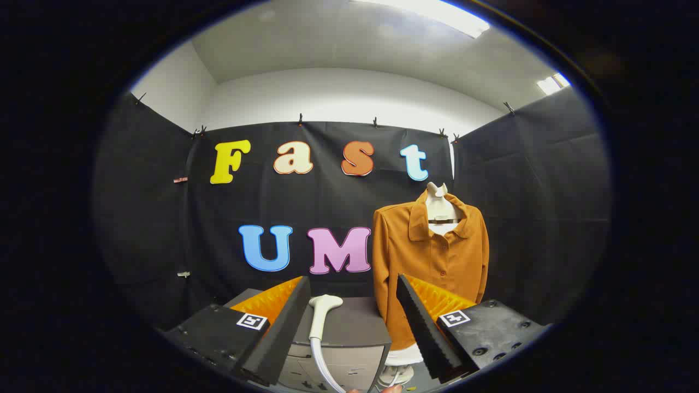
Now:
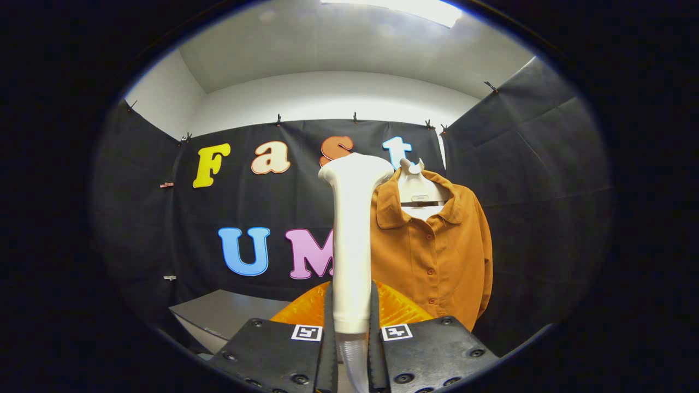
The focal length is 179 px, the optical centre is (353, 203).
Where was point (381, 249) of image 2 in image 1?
[409, 256]
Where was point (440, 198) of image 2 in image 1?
[455, 217]
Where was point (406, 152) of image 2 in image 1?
[420, 160]
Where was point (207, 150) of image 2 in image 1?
[225, 145]
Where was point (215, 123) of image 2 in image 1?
[231, 116]
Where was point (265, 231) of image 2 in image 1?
[288, 229]
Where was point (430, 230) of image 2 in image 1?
[446, 243]
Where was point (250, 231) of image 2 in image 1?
[272, 229]
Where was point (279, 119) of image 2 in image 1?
[301, 118]
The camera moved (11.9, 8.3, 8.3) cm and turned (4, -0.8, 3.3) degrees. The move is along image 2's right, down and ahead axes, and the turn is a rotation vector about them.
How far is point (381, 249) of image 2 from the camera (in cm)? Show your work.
Same point in image 1: (409, 256)
Lens distortion: too large to triangulate
Estimated depth ≈ 37.3 cm
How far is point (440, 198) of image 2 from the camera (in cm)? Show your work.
Same point in image 1: (455, 217)
Lens distortion: too large to triangulate
Estimated depth ≈ 41.6 cm
